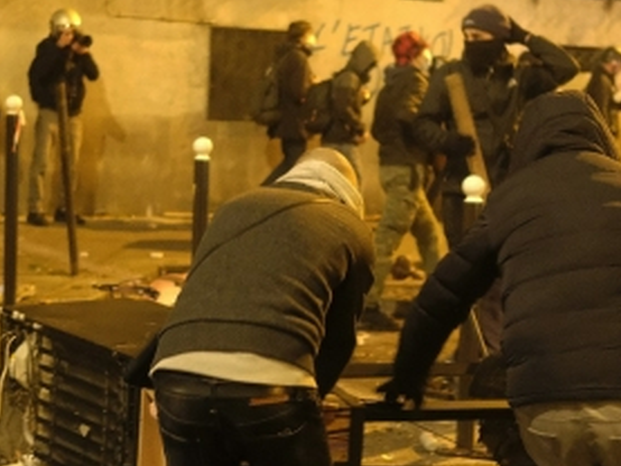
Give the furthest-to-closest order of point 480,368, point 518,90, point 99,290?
point 99,290, point 518,90, point 480,368

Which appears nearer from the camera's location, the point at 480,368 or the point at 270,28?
the point at 480,368

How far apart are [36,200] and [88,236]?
65 cm

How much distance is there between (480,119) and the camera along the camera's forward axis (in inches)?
373

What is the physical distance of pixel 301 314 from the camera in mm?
4767

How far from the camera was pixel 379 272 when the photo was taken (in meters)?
11.1

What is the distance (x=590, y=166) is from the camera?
15.7 ft

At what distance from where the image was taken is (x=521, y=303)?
471 cm

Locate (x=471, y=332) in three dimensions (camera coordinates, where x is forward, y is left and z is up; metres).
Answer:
(7.61, -0.70, -0.43)

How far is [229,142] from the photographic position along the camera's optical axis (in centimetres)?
1802

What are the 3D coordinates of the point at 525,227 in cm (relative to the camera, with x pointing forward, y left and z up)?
(473, -58, 1)

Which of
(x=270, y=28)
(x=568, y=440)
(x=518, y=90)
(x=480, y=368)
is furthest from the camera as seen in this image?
(x=270, y=28)

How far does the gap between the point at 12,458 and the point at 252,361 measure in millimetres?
2972

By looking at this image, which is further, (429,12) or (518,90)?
(429,12)

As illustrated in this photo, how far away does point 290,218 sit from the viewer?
4853mm

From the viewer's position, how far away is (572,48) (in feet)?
65.5

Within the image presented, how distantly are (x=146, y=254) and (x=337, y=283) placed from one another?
9.71 m

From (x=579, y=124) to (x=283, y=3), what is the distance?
13547 mm

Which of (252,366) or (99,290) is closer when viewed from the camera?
(252,366)

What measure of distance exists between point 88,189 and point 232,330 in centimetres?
1285

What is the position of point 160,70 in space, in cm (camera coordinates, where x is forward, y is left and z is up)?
(1767, 151, 164)

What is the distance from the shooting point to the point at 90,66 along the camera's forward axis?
1590 centimetres

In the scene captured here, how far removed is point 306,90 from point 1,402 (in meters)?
7.62
